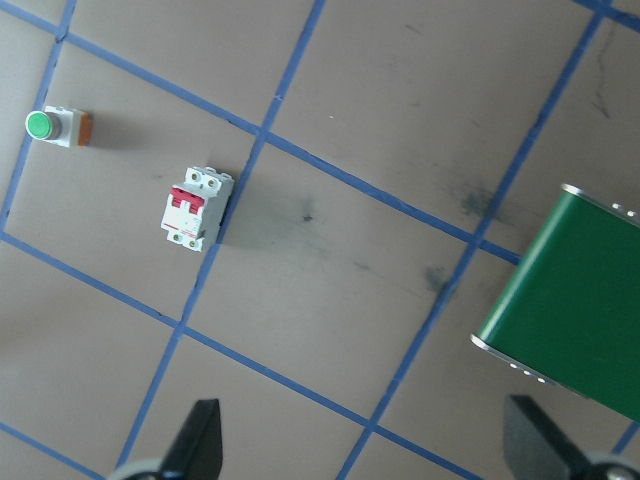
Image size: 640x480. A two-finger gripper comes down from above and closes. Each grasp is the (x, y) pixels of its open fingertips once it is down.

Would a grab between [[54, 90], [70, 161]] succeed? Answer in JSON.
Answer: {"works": true}

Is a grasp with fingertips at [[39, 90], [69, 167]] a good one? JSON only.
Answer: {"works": true}

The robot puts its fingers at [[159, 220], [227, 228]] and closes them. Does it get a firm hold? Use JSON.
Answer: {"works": true}

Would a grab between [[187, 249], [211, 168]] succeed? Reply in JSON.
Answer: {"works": true}

